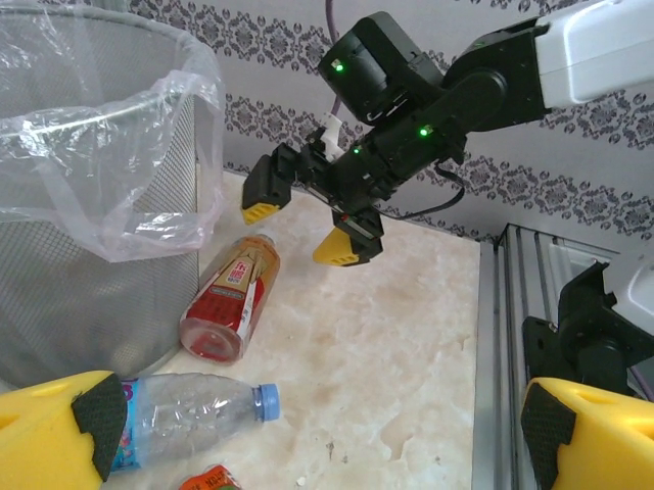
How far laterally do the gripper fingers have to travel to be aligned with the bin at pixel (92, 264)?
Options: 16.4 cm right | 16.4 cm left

16.4 cm left

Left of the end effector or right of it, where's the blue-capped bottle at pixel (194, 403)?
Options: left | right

left

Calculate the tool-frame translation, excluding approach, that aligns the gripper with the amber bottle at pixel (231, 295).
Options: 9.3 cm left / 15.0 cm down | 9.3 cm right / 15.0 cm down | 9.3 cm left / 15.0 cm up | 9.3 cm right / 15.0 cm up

9.3 cm left / 15.0 cm down

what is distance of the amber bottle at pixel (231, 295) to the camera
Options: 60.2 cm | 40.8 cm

40.8 cm

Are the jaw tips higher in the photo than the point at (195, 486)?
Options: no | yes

yes

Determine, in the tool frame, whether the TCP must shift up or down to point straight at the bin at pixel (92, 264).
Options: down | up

down

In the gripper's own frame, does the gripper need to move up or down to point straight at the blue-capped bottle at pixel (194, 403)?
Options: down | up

down

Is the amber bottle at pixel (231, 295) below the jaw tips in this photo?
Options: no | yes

no

